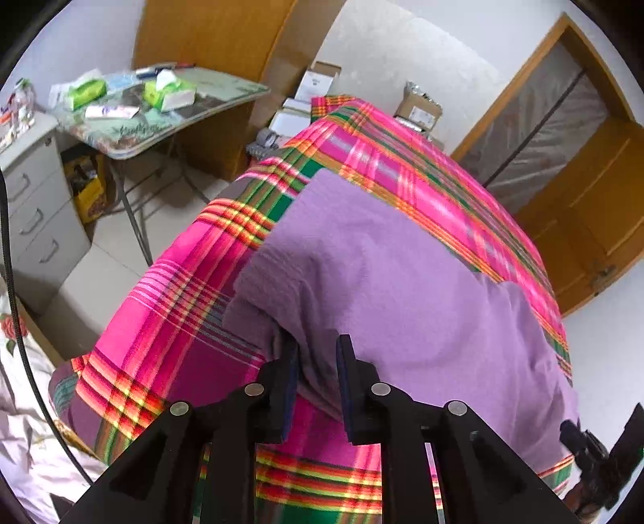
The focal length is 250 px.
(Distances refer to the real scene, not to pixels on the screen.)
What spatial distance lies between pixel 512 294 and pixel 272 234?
0.269 meters

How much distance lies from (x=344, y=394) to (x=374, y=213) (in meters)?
0.151

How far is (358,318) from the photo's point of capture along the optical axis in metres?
0.145

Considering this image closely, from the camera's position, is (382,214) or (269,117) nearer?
(382,214)

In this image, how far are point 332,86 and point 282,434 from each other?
1441mm

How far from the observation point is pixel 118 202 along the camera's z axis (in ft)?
2.577

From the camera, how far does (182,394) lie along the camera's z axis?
0.330ft

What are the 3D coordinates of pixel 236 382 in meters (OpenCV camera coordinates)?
(-0.043, 0.054, 0.116)

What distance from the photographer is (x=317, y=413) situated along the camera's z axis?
123 mm

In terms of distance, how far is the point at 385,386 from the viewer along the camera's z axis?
0.079 m

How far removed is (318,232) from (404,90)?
1.268m

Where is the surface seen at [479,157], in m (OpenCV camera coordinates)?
(1.029, -0.774, 1.259)

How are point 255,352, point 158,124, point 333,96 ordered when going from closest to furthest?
point 255,352
point 158,124
point 333,96

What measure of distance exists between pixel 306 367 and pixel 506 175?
6.094 ft

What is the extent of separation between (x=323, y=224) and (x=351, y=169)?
0.450ft

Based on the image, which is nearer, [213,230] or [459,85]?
[213,230]

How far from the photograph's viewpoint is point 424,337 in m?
0.159

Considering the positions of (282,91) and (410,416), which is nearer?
(410,416)

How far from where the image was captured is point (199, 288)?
132 mm

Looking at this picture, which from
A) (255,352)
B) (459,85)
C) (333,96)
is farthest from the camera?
(459,85)

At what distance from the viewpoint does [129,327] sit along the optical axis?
4.06 inches

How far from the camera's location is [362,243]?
0.566 ft

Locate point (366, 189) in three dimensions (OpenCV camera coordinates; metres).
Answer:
(0.049, -0.093, 0.254)
